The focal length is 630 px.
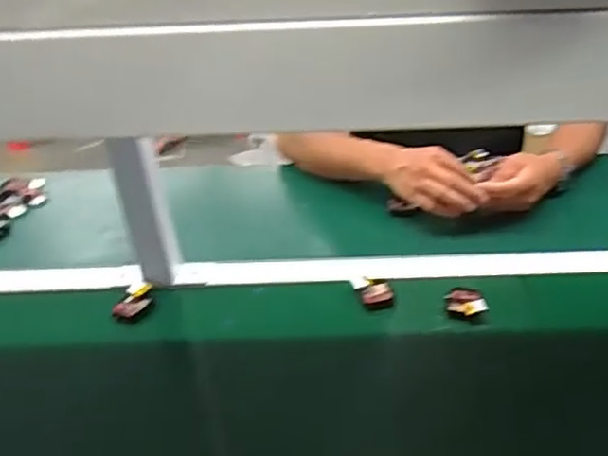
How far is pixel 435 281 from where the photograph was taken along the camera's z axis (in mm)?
714

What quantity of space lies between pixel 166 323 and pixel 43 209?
0.350 meters

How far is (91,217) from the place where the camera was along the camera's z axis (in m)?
1.019

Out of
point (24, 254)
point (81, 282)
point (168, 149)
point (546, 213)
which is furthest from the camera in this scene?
point (168, 149)

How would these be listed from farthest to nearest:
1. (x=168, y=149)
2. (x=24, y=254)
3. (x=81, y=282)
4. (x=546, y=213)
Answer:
(x=168, y=149), (x=24, y=254), (x=546, y=213), (x=81, y=282)

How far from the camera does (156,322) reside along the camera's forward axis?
75.2 centimetres

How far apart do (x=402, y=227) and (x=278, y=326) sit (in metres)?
0.248

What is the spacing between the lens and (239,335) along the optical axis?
2.421 ft

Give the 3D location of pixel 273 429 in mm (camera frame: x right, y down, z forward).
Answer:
(-42, 283, 897)

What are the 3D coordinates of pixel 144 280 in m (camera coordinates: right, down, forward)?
(-0.188, 0.063, 0.776)

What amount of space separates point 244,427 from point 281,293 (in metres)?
0.252

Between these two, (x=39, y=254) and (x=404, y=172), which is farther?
(x=39, y=254)

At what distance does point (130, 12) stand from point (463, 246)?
27.23 inches

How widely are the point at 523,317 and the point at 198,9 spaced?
615 millimetres

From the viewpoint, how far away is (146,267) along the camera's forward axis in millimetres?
762

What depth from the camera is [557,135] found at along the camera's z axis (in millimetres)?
986

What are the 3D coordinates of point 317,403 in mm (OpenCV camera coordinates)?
(20, 250, 902)

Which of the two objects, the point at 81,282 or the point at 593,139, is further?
the point at 593,139

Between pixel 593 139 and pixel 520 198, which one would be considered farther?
pixel 593 139

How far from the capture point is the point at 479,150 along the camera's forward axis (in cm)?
97.6

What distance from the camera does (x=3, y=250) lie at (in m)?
0.946

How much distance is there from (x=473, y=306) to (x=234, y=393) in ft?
1.250

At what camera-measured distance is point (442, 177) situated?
795 mm
